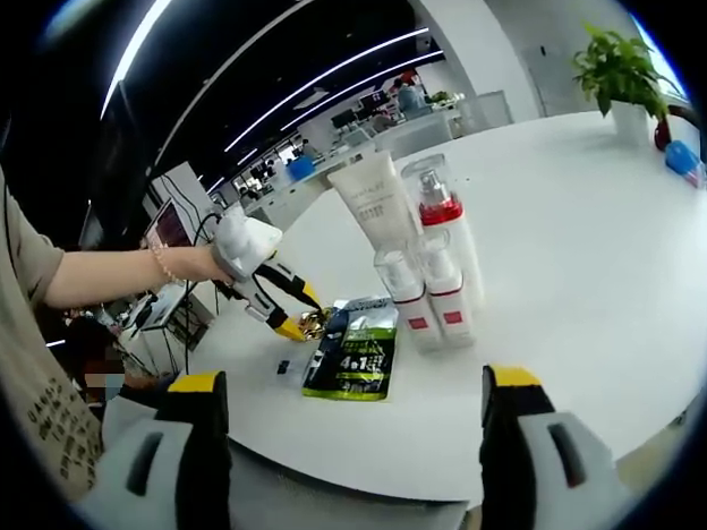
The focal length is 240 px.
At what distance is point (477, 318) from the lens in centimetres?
22.3

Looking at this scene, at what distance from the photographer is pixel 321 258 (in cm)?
55.2

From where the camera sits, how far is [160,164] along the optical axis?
2904mm

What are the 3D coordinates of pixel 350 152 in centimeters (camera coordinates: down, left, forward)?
(-138.2, 3.5, 269.3)

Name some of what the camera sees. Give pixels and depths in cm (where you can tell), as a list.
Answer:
- red-collared pump bottle (441, 227)
- green sachet (361, 351): 26.6 cm
- white tube (376, 204): 20.1 cm
- potted plant (622, 79)

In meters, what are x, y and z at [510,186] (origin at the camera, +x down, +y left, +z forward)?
(-0.158, -0.315, 0.384)

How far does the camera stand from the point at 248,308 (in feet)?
0.946

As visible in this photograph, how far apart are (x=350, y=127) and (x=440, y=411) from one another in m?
5.388

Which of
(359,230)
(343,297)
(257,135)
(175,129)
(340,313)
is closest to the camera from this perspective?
(340,313)

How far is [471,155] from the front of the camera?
63.2 cm

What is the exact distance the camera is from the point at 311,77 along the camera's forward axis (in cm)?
336.5

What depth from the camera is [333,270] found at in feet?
1.552

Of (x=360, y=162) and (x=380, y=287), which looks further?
(x=380, y=287)

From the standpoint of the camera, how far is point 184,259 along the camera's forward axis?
0.849 ft

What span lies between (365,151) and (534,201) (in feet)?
7.456

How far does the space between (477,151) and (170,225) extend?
1027 mm

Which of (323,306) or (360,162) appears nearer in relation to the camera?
(360,162)

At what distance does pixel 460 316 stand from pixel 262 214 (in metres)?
3.670
